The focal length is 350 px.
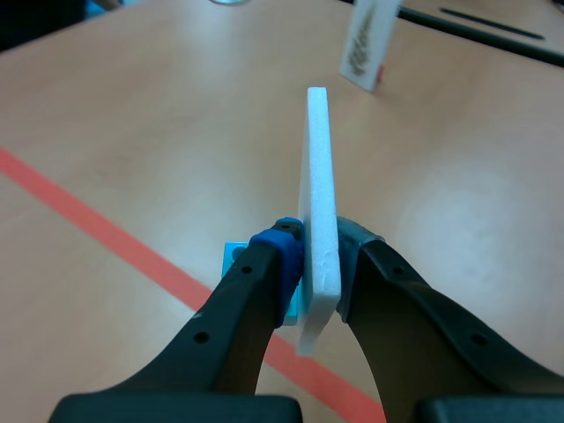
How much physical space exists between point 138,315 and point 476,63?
0.531 meters

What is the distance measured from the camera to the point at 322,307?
0.099m

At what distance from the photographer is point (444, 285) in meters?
0.276

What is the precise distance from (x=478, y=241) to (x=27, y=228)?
0.387 m

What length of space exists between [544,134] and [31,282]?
53.4cm

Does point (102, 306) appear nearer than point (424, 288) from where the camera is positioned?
No

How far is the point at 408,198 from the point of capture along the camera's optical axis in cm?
32.9

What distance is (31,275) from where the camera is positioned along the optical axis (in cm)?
26.3

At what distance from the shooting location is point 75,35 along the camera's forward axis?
0.479m

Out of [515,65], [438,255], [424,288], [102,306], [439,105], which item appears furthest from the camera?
[515,65]

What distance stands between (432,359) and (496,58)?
0.576m

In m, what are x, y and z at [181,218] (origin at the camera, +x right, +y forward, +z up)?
(-0.091, 0.302, -0.001)

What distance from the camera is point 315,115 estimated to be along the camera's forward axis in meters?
0.126

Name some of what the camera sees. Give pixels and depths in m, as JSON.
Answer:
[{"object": "feathery leaf", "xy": [367, 42], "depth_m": 0.401}, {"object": "card", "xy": [317, 159], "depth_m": 0.115}]

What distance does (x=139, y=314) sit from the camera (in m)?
0.250

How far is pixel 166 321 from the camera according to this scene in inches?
9.76

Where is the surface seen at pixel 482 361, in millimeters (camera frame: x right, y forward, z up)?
(35, 61, -26)

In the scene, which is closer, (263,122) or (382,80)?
(263,122)
